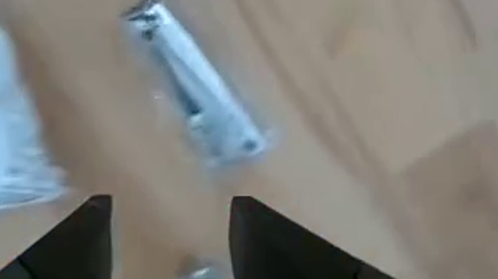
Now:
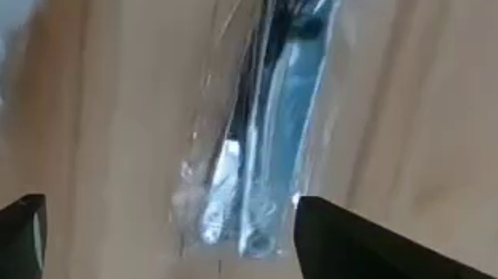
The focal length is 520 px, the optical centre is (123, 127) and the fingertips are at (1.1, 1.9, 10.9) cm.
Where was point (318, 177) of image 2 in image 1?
[240, 62]
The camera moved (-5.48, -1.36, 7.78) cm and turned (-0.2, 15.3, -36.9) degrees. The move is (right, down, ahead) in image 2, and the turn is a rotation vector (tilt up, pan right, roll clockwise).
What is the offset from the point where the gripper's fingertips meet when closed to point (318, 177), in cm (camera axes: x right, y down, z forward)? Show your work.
Same point in image 1: (240, 62)
Lens distortion: small
Without the rotation = (240, 62) rotated by (0.2, -15.3, 36.9) degrees = (124, 101)
Shift in x = 124 - 318 = -194 px
Pixels from centre = 124 - 123 = 1 px
Depth = (focal length * move right - pixels from centre * move ahead) / shift = (520 * (-5.48) - 1 * 7.78) / (-194) = (-2849.6 - 7.78) / (-194) = -2857.38 / (-194) = 14.7 cm
Right of the camera = (x - centre x) * depth / focal length = (318 - 123) * 14.7 / 520 = 5.5 cm
Down from the camera = (y - centre y) * depth / focal length = (177 - 127) * 14.7 / 520 = 1.4 cm
Offset = (right, down, depth) - fingertips = (5.5, 1.4, 14.7) - (1.1, 1.9, 10.9) = (4.4, -0.5, 3.8) cm
Would closing now pinch that exact spot? no
